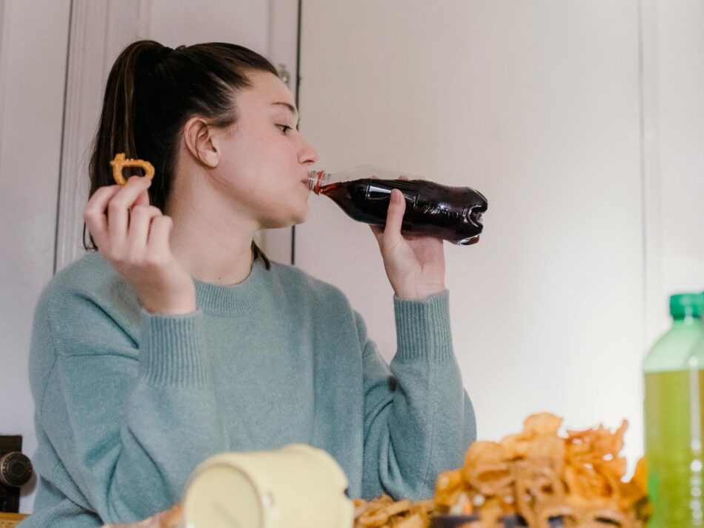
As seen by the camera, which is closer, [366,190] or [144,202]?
[144,202]

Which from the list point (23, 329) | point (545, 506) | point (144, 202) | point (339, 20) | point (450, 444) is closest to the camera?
point (545, 506)

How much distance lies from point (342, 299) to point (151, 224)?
1.96ft

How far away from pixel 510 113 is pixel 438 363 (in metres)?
0.80

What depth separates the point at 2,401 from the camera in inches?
65.3

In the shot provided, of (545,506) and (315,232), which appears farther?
(315,232)

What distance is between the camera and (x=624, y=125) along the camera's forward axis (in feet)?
5.72

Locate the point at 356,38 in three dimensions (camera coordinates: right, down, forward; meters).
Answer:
(0.01, -0.51, 2.02)

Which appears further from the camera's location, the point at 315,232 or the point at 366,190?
the point at 315,232

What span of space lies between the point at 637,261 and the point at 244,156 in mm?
816

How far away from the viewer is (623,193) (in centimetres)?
174

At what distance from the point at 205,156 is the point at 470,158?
713 mm

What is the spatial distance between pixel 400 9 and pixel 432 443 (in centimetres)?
109

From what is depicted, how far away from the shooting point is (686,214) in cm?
167

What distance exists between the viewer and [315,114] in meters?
2.04

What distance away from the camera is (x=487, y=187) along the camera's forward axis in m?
1.86

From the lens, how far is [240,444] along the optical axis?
3.99ft

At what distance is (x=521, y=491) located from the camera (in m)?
0.68

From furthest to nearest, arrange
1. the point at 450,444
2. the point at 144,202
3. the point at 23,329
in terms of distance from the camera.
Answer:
1. the point at 23,329
2. the point at 450,444
3. the point at 144,202

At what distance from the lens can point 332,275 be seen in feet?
6.53

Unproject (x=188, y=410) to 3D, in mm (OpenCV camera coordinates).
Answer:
(-173, 156, 960)

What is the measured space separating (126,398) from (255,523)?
17.0 inches

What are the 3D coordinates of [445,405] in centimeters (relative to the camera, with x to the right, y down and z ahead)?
(13, 19, 124)
